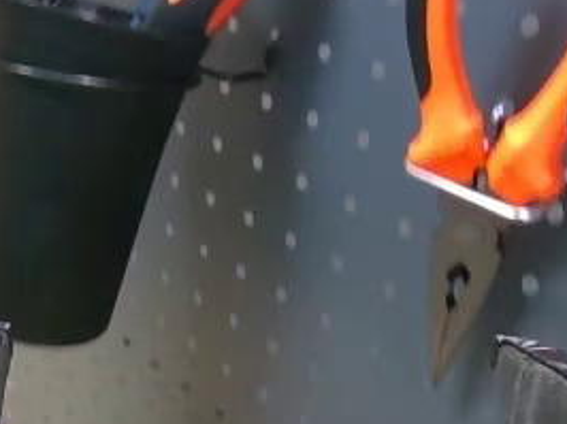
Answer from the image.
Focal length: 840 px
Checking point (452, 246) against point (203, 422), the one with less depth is point (452, 246).
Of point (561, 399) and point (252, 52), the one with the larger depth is point (252, 52).
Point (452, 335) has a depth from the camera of 273 mm.
